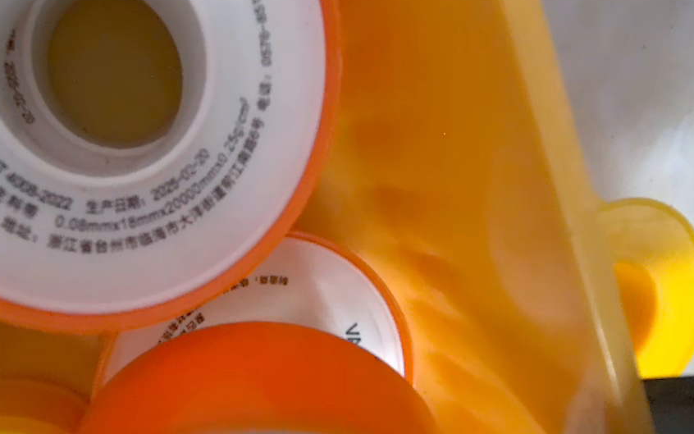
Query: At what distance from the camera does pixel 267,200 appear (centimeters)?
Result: Maybe 8.2 cm.
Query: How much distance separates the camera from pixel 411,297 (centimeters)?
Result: Pixel 411,297 sits about 14.0 cm away.
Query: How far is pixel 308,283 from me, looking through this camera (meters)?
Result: 0.114 m or so.
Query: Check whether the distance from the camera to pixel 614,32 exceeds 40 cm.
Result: no
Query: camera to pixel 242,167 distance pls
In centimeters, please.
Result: Its depth is about 8.0 cm.
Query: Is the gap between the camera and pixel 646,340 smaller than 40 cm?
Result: yes
